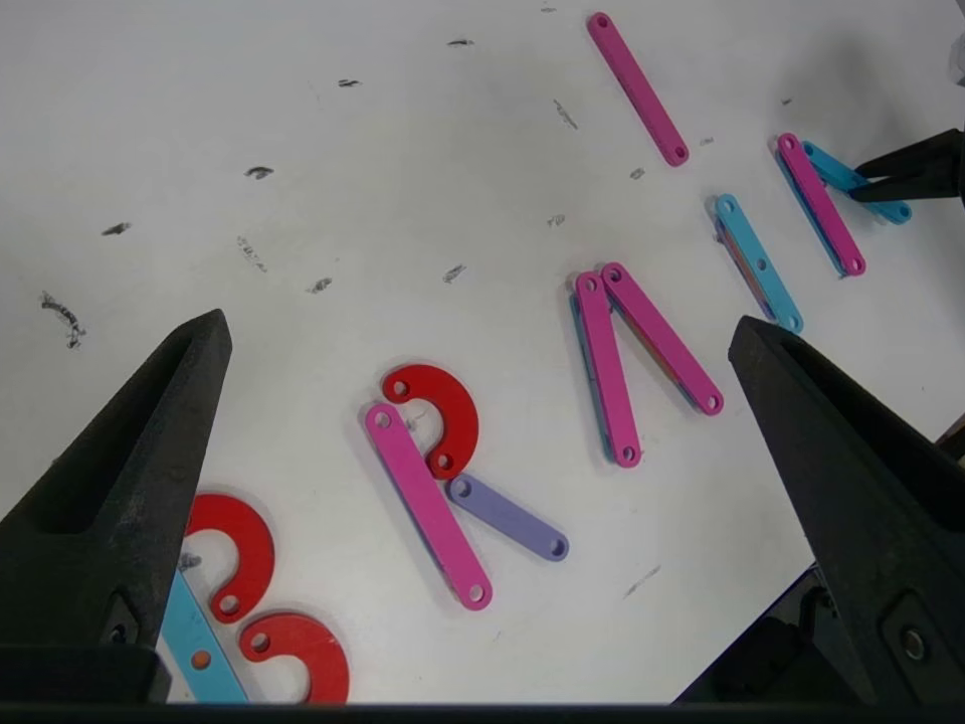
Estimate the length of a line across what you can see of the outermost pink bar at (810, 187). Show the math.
Real size ~ 13.0 cm
Edges: (783, 135), (858, 275)
Size in the image = sqrt((858 - 783)**2 + (275 - 135)**2) = 159 px
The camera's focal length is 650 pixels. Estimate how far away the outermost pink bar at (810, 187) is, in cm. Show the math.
Depth = focal length * real size / size in the image = 650 * 13.0 / 159 = 53.1 cm
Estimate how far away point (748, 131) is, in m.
0.523
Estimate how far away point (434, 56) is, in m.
0.440
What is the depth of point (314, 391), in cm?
37.1
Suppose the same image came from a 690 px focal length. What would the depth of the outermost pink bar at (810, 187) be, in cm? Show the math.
Depth = focal length * real size / size in the image = 690 * 13.0 / 159 = 56.4 cm
